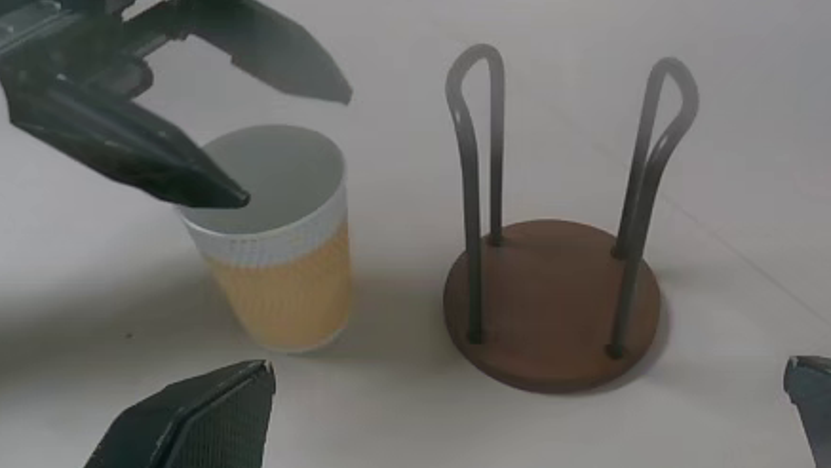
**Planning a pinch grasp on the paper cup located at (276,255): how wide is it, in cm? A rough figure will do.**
I'd say 6 cm.

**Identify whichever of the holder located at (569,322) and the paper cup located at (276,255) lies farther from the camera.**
The holder, by depth.

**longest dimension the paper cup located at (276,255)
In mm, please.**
It's 100 mm long.

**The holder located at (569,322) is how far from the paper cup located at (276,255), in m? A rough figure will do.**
That's roughly 0.14 m.

